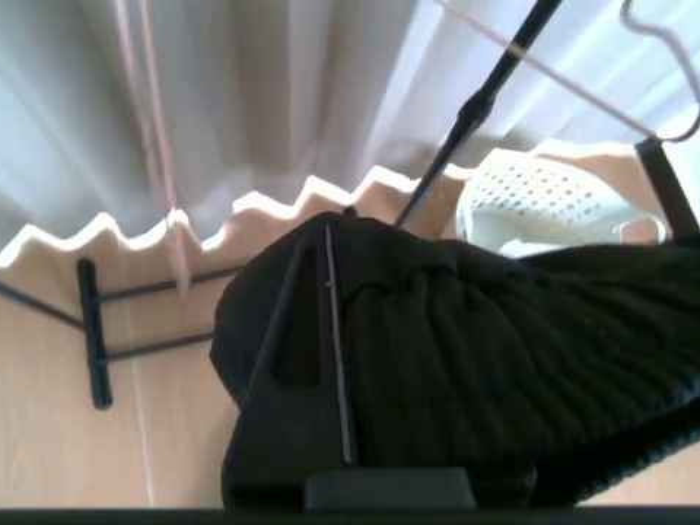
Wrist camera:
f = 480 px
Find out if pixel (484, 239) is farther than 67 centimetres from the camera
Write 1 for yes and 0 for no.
1
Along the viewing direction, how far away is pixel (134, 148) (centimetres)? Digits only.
92.5
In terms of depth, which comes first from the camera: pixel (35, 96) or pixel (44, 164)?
pixel (35, 96)
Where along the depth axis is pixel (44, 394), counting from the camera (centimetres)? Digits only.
115.6
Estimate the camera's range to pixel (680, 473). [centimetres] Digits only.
138.8
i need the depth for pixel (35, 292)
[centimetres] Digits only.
121.5
